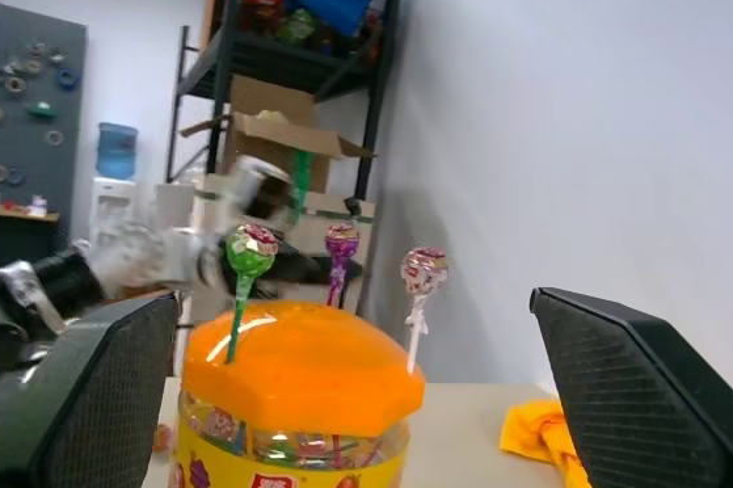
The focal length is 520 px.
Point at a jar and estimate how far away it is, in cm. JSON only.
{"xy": [293, 434], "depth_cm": 27.8}
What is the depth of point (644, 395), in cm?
6.8
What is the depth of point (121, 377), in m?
0.073
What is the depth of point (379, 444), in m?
0.291
